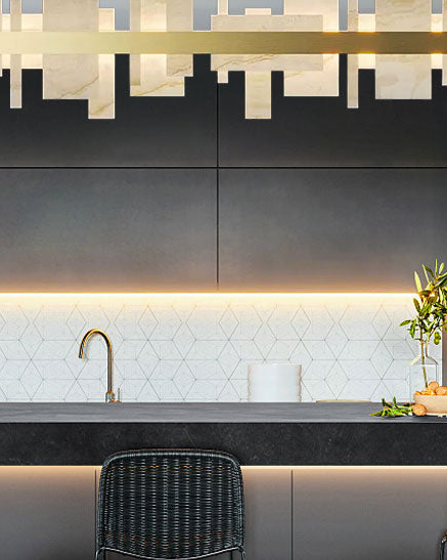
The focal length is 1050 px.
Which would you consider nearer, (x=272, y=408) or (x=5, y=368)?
(x=272, y=408)

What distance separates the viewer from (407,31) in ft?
8.55

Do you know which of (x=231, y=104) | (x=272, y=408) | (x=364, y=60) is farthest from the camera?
(x=231, y=104)

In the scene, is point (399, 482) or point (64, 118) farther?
point (64, 118)

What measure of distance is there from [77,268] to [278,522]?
85.5 inches

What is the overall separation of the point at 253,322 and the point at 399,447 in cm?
229

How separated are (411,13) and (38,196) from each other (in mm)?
2893

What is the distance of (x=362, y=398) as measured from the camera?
5400 millimetres

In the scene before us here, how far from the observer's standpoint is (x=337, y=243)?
5186mm

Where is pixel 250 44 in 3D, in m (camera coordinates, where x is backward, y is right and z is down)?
(-2.54, 0.06, -0.57)

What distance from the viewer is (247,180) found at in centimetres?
516

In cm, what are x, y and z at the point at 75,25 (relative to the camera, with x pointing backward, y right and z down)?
(-261, -37, -64)

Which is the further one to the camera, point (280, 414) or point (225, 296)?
point (225, 296)

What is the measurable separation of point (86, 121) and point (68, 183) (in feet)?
1.05

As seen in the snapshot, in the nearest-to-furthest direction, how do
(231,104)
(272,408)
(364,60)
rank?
(364,60)
(272,408)
(231,104)

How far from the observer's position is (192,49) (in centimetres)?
255

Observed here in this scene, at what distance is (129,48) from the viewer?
253cm

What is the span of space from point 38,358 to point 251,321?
3.64ft

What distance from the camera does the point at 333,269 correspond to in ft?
17.0

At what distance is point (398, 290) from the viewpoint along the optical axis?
520 cm

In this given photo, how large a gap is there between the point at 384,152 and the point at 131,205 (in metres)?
1.27

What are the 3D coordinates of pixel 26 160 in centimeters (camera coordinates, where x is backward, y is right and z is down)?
(-516, -97, -59)

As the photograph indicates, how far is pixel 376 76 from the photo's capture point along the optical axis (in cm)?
272
